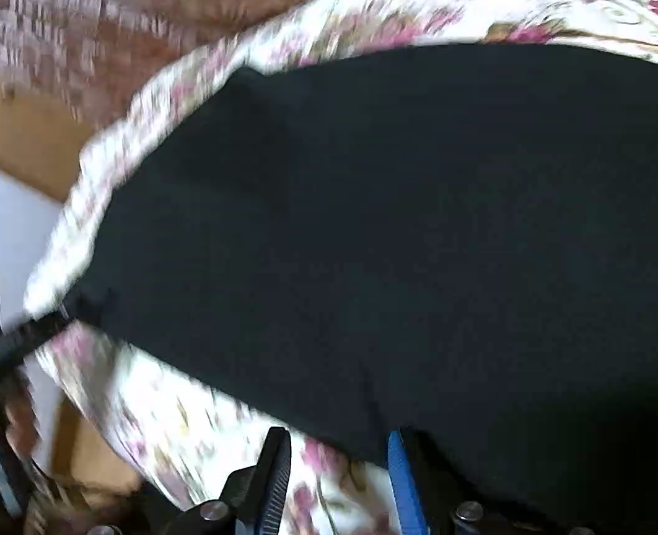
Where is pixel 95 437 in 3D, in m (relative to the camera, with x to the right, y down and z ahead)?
(-1.100, 0.731, 1.394)

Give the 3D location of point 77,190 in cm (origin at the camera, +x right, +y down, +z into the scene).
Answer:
(-71.0, -25.4, 90.7)

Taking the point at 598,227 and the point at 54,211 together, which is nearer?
the point at 598,227

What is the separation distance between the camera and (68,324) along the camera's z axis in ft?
1.099

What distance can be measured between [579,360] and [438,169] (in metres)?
0.100

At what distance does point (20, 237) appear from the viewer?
1.416 meters

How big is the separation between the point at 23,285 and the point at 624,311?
2059 millimetres

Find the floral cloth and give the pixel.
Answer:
(228,420)

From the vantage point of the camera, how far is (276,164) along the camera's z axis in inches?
9.22

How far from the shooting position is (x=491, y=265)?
0.130 meters

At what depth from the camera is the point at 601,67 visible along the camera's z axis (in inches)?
5.42

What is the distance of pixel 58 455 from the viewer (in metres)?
1.417

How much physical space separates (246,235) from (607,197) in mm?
183

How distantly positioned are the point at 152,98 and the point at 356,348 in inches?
31.45

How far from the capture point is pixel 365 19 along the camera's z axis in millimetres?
305

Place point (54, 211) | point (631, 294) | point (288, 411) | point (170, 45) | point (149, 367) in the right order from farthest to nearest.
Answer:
1. point (54, 211)
2. point (170, 45)
3. point (149, 367)
4. point (288, 411)
5. point (631, 294)

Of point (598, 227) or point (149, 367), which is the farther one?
point (149, 367)

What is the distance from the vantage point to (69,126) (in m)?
1.249
